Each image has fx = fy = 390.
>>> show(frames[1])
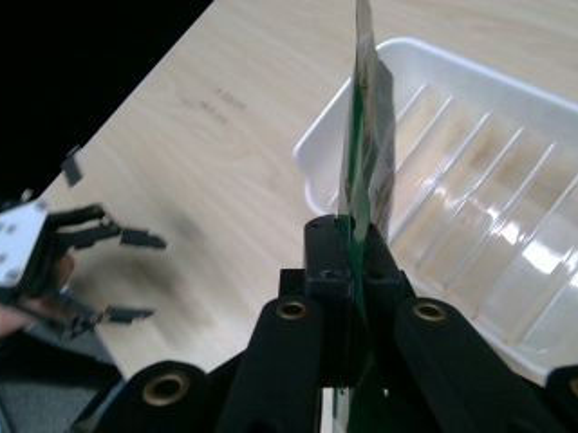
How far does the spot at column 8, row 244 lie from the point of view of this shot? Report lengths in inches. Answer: 11.1 inches
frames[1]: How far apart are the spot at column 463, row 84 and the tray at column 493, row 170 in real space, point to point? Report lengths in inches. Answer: 3.2 inches
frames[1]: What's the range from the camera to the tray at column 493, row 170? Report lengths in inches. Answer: 12.6 inches
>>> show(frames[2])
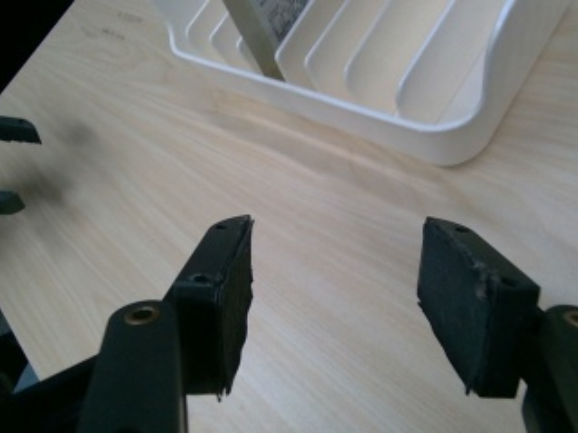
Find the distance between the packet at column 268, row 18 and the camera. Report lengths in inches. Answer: 7.8 inches
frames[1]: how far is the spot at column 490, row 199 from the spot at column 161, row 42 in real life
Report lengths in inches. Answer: 19.1 inches
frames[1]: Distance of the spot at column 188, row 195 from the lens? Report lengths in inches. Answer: 17.2 inches
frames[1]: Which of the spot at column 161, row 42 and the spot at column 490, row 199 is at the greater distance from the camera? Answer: The spot at column 161, row 42
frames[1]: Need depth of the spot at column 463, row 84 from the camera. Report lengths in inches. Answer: 11.1 inches
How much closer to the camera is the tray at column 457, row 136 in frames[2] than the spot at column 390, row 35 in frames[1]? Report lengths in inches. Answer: 9.3 inches
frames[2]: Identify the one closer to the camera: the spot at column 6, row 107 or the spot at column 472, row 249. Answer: The spot at column 472, row 249
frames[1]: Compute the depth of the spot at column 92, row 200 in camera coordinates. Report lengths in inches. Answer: 19.2 inches
